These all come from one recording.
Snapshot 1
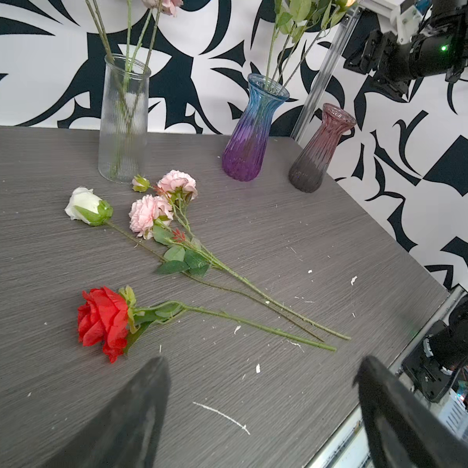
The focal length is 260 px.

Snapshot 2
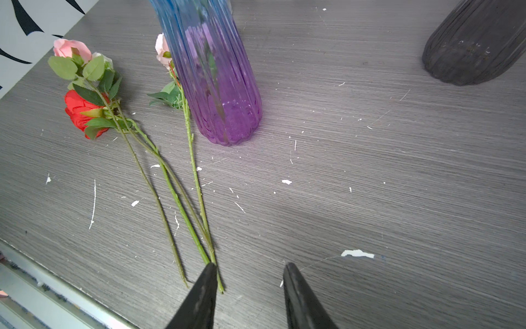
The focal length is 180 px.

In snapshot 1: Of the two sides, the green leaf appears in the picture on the left.
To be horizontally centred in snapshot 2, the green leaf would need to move right.
